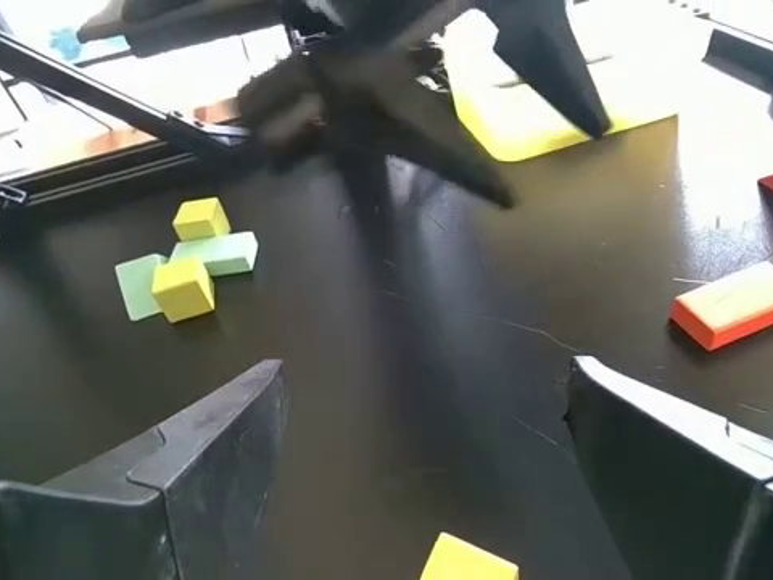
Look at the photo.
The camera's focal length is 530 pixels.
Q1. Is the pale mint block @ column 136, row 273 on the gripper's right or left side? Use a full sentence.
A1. To reach the pale mint block @ column 136, row 273, the hand has to go left.

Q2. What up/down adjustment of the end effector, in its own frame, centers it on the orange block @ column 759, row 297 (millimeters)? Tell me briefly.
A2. The gripper should go 41 mm down.

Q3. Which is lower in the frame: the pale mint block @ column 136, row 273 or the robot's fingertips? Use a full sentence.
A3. The robot's fingertips are lower in the frame.

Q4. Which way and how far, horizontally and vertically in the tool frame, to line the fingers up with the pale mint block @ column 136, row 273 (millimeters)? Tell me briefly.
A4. Move 186 mm left and 63 mm down.

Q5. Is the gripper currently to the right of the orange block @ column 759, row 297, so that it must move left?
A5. no

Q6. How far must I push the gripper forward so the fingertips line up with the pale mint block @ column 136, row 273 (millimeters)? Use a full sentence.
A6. The remaining forward travel before the fingers are even with the pale mint block @ column 136, row 273 is 259 mm.

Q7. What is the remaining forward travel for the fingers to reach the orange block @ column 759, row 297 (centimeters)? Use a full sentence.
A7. Moving straight along its axis, the tool tip reaches the level of the orange block @ column 759, row 297 after 15.7 cm.

